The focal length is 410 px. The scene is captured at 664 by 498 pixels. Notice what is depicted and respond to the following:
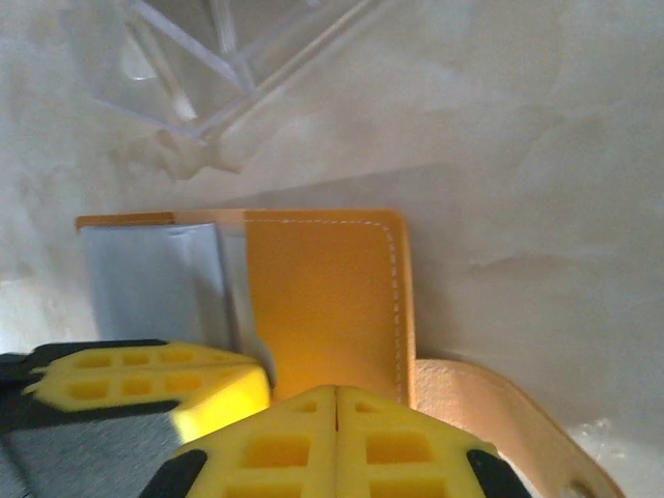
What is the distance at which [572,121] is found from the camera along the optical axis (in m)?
0.084

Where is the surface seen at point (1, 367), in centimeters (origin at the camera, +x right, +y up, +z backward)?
(-9.3, -3.2, -11.4)

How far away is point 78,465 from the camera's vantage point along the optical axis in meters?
0.093

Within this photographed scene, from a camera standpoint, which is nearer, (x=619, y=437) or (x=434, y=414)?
(x=619, y=437)

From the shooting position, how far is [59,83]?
187 millimetres

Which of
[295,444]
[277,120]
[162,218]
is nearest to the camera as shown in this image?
[295,444]

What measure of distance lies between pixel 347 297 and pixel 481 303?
0.036 meters

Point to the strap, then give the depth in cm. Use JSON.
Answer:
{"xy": [498, 415], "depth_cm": 10.1}

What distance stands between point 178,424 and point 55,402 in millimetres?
31

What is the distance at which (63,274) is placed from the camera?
0.721 ft

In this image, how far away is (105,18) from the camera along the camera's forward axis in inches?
6.29

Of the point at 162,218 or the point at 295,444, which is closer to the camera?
the point at 295,444

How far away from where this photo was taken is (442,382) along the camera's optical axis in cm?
10.8

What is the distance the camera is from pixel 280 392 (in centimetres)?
13.7

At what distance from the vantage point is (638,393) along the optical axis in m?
0.086

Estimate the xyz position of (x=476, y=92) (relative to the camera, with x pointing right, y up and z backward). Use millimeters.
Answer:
(33, 37, -92)

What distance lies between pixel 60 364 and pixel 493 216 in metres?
0.128

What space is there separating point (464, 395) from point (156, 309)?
115mm
